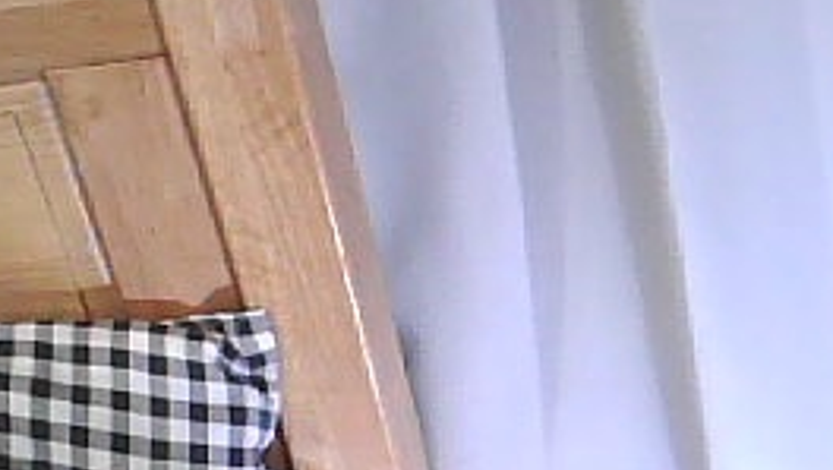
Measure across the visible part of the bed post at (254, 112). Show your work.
Actual size ≈ 7.3 cm
Edge pixels: (194, 127), (335, 92)
Size in pixels = √((335 - 194)² + (127 - 92)²) = 145 px
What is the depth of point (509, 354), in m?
0.951
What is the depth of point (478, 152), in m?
0.918
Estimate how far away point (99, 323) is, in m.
0.847
